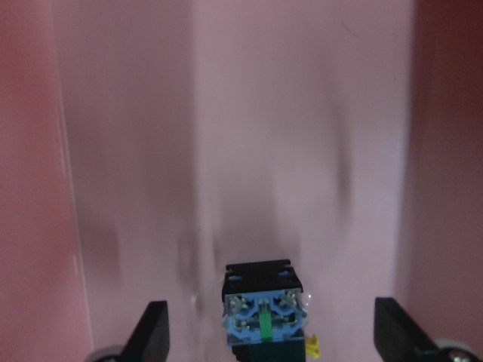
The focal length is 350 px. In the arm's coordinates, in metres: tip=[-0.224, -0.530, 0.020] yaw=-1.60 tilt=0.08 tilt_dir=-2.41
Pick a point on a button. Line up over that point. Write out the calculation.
Button: at (263, 317)
Going straight down, the gripper lands at: (269, 308)
Gap right in the picture: about -0.003 m
Gap up in the picture: about 0.003 m
Picture right, in the arm's axes = (cos(yaw), sin(yaw)) = (cos(-1.60), sin(-1.60)) = (-0.029, -1.000)
Picture up, in the arm's axes = (-sin(yaw), cos(yaw)) = (1.000, -0.029)
Move = gap right * picture right + gap up * picture up = -0.003 * (-0.029, -1.000) + 0.003 * (1.000, -0.029) = (0.003, 0.003) m
Goal = tip + move = (-0.224, -0.530) + (0.003, 0.003) = (-0.221, -0.527) m
Distance to move = sqrt(0.003^2 + 0.003^2) = 0.004 m
Lined up already (within 0.02 m)? 0.004 < 0.02, so yes
